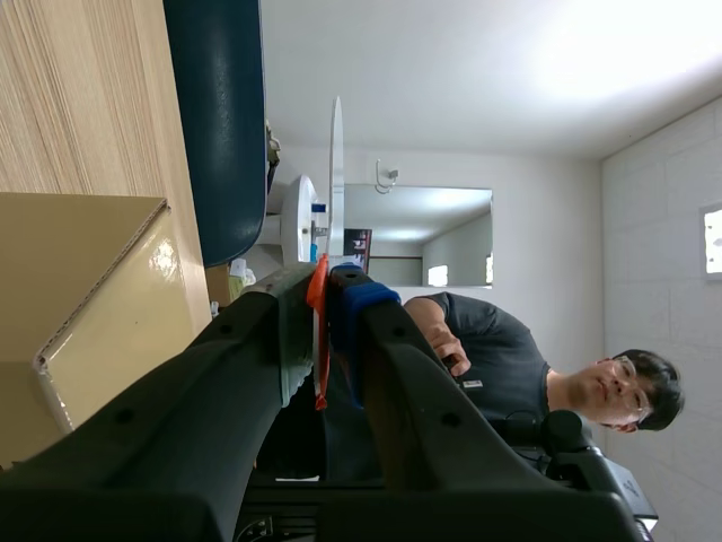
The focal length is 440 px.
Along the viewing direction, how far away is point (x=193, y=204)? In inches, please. 20 inches.
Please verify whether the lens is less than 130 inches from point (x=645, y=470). Yep.
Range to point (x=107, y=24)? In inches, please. 13 inches.
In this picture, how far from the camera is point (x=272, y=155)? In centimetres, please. 234 centimetres.
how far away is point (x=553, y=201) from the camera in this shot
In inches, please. 103 inches.
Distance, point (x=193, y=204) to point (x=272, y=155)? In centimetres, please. 193 centimetres.
